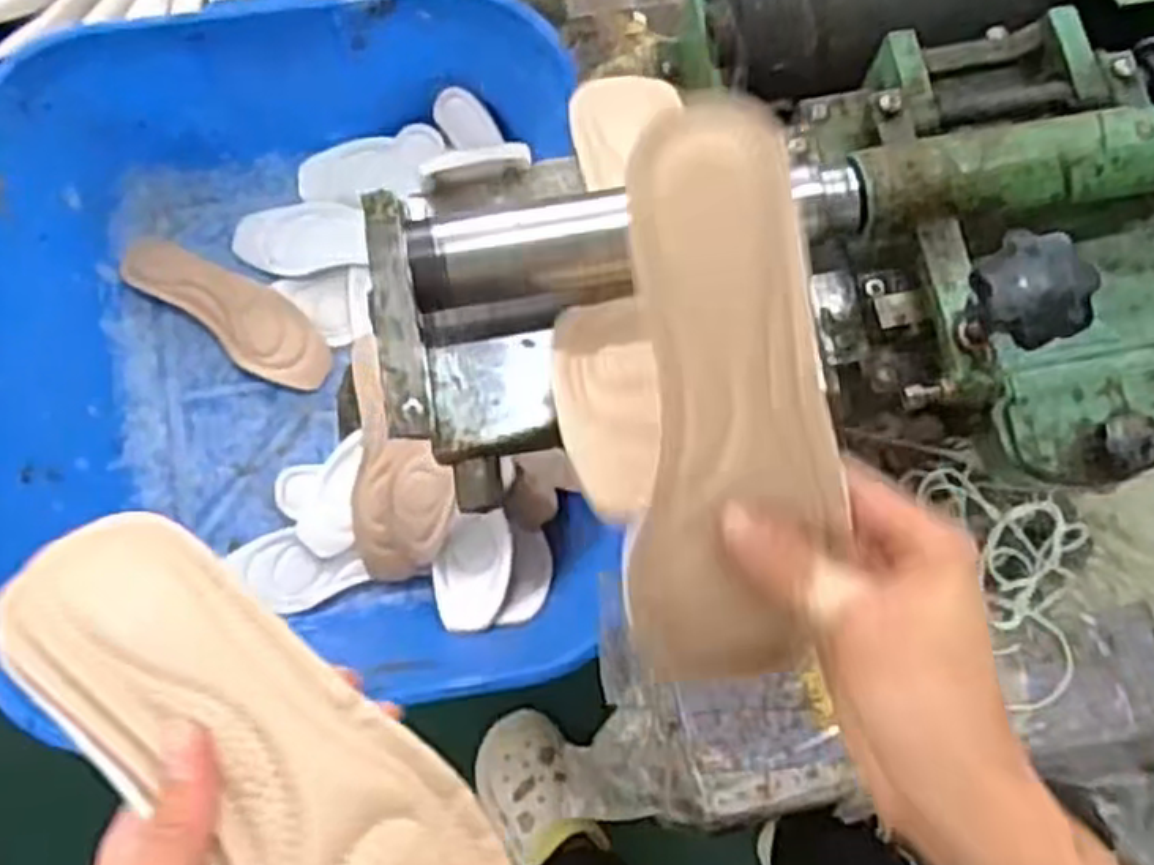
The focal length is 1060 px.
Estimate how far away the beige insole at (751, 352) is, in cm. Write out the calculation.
Endpoints: (736, 95), (732, 675)
True span: about 18.4 cm
Apparent span = sqrt((736 - 732)^2 + (675 - 95)^2) = 580 px
Distance from the camera = focal length * true span / apparent span = 1060 * 18.4 / 580 = 33.6 cm
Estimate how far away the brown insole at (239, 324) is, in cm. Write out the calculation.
Endpoints: (134, 241), (324, 382)
True span: about 21.9 cm
Apparent span = sqrt((324 - 134)^2 + (382 - 241)^2) = 237 px
Distance from the camera = focal length * true span / apparent span = 1060 * 21.9 / 237 = 97.9 cm
